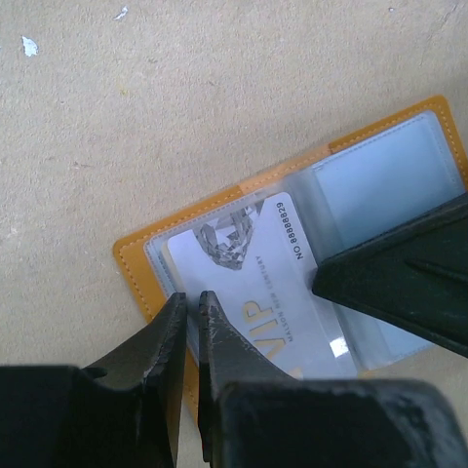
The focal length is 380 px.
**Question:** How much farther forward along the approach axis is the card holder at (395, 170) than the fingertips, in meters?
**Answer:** Close to 0.051 meters.

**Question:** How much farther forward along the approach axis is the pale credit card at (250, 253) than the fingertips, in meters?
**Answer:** Close to 0.019 meters.

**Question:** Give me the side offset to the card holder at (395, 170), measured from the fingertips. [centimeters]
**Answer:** Roughly 8.8 centimeters to the right.

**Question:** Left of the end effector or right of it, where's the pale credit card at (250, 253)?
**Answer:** Right, as far as I can tell.

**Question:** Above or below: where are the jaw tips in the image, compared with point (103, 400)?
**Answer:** The jaw tips appear above point (103, 400) in the image.

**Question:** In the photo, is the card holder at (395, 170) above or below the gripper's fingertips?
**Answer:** The card holder at (395, 170) appears above the gripper's fingertips in the photo.

